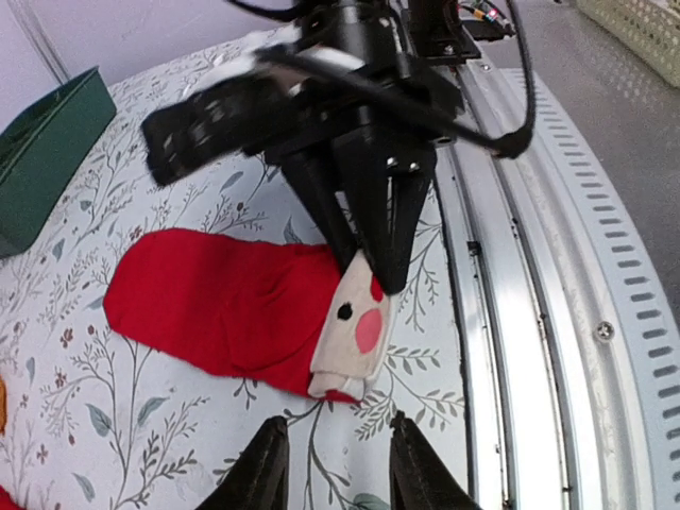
What depth would a depth sensor at the camera report for the cuff @ (356, 324)? No need to be exact.
Answer: 6 inches
What depth would a depth sensor at the camera report for point (335, 445)? No need to be exact.
Answer: 6 inches
What depth would a depth sensor at the camera report for point (323, 301)? No need to be exact.
Answer: 7 inches
What depth would a depth sensor at the camera report for point (333, 158)? No need to be exact.
Answer: 7 inches
What depth would a depth sensor at the camera report for point (385, 447)? No need to be exact.
Answer: 6 inches
What depth would a depth sensor at the camera report for point (426, 398)? No need to be exact.
Answer: 6 inches
